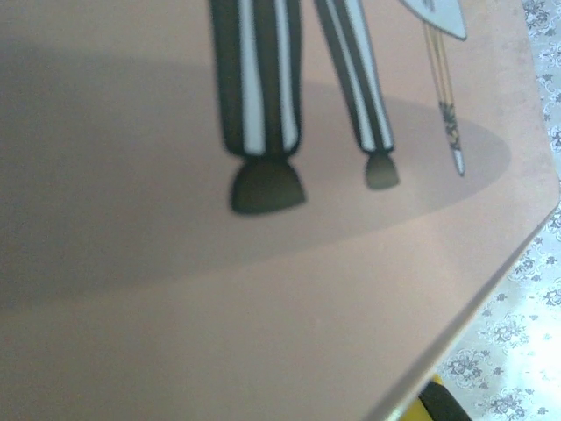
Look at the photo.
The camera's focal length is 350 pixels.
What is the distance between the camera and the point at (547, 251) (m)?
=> 0.500
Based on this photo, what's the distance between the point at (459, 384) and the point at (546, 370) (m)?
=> 0.126
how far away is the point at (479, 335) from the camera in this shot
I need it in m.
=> 0.523
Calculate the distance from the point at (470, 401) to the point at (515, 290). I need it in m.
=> 0.188
